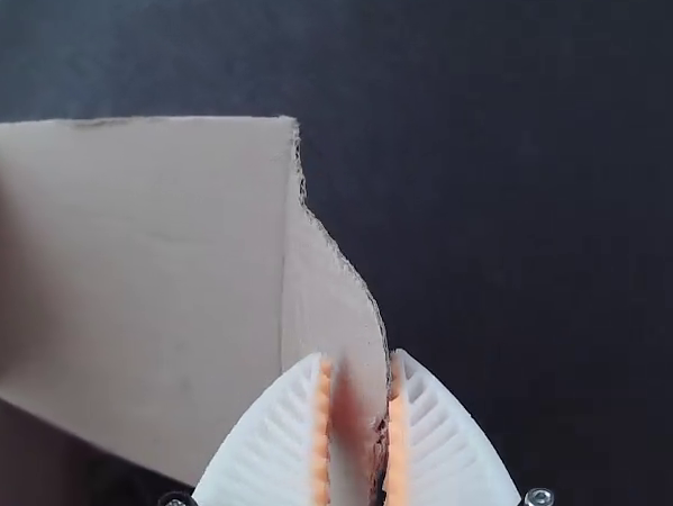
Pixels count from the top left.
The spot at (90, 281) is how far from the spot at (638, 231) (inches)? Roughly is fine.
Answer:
10 in
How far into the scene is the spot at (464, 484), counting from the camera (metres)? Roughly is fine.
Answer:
0.10 m
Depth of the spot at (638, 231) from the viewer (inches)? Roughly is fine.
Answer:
10 in
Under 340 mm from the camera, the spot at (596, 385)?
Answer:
Yes
